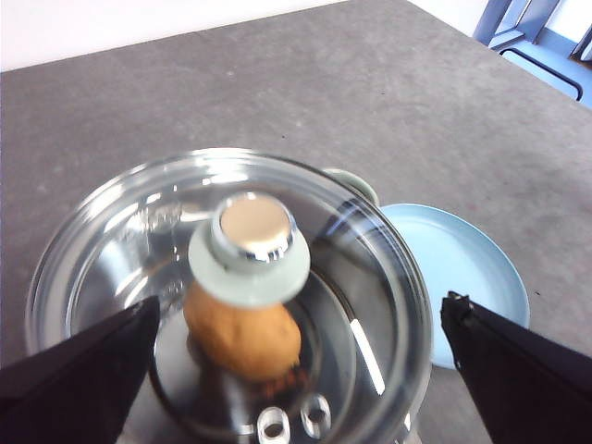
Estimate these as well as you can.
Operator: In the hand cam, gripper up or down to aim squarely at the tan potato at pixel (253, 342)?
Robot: Nudge it down.
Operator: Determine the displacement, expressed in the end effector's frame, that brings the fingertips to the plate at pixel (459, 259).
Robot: It's 183 mm right, 142 mm down and 332 mm forward.
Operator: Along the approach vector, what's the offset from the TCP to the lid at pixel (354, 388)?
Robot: Roughly 124 mm.
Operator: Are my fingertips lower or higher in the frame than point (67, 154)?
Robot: In the frame, the fingertips appear lower than point (67, 154).
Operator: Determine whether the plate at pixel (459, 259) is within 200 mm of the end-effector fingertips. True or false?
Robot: False
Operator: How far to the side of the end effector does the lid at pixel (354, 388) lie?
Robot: 37 mm right, more or less.
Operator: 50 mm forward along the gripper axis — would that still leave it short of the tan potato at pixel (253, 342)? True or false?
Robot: True
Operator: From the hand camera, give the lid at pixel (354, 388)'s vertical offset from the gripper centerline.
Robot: Shift 144 mm down to line up.
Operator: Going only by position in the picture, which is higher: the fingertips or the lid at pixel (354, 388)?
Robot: The fingertips are higher in the picture.
